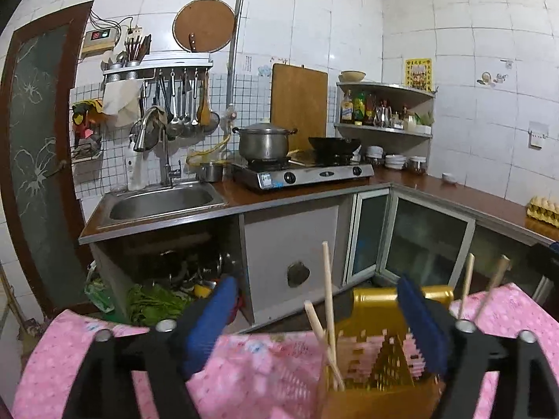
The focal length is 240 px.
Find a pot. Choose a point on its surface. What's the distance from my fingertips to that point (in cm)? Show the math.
Where the fingertips would meet: pixel (314, 277), depth ≈ 13.1 cm
Pot: pixel (261, 141), depth ≈ 104.9 cm
Forward = object depth - fingertip depth = 104.9 - 13.1 = 91.8 cm
Right of the fingertips ≈ -24.0 cm
Down from the fingertips ≈ -36.2 cm
Total distance = √(forward² + right² + down²) = √(91.8² + (-24.0)² + (-36.2)²) = 101.6 cm
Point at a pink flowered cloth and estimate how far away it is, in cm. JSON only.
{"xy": [252, 394], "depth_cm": 23.6}
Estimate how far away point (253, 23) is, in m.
1.094
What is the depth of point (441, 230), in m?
1.181
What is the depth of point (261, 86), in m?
1.295
